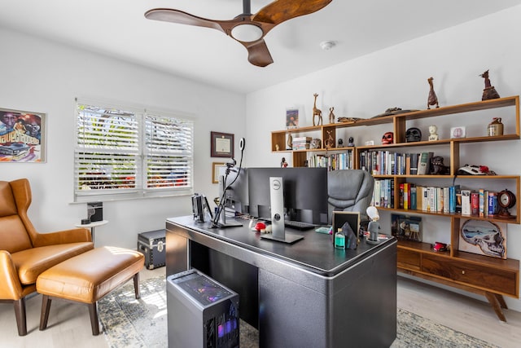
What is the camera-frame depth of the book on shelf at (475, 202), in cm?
227.7
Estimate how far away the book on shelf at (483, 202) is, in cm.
224.0
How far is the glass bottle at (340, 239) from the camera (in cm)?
144.8
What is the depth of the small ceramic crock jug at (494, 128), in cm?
218.2
